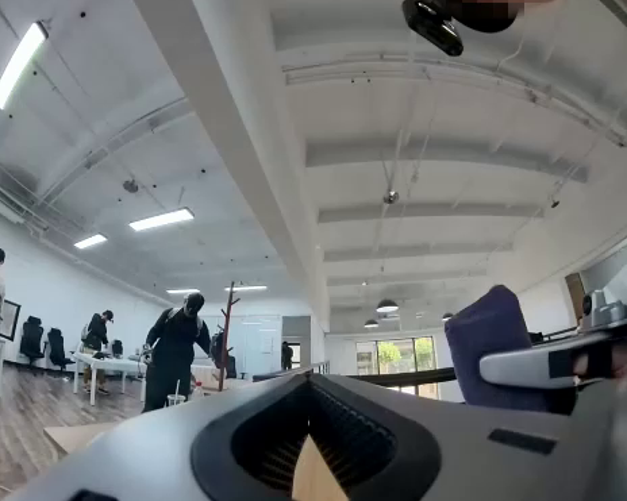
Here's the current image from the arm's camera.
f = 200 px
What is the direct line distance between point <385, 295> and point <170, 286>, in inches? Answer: About 270.2 in.
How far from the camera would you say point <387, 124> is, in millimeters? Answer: About 2504 mm.
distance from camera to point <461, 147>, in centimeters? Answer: About 270.9 cm.
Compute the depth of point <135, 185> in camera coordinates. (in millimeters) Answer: About 2010 mm.
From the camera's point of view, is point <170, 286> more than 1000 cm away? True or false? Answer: False.
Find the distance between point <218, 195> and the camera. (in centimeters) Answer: About 338.3 cm.
